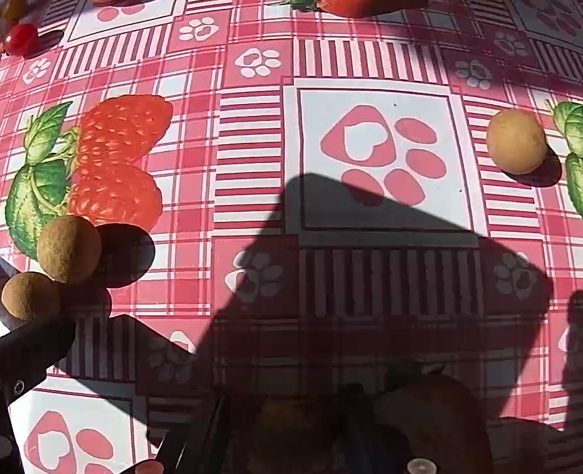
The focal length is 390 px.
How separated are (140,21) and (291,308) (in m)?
0.17

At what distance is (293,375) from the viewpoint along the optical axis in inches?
4.78

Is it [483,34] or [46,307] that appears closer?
[46,307]

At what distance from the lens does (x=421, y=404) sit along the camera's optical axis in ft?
0.38

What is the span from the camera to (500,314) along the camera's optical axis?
0.12 m

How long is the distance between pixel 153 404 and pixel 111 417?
19 millimetres

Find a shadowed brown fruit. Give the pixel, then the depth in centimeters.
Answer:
(293, 430), 10.6 centimeters

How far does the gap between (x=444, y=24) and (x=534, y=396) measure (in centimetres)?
17.3

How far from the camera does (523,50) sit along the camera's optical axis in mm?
159

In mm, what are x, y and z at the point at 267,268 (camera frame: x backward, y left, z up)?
(-131, 8, -11)

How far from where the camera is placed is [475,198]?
136mm

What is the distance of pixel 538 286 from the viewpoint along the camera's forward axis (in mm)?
126

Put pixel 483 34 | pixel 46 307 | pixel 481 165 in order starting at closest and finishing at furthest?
pixel 46 307
pixel 481 165
pixel 483 34

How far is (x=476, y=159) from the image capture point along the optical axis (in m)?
0.14

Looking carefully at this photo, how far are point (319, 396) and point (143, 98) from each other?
0.467 feet

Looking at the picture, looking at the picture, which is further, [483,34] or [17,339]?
[483,34]

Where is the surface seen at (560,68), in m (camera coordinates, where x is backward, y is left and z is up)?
(-0.156, -0.142, 0.098)

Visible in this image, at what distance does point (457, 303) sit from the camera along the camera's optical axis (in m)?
0.13
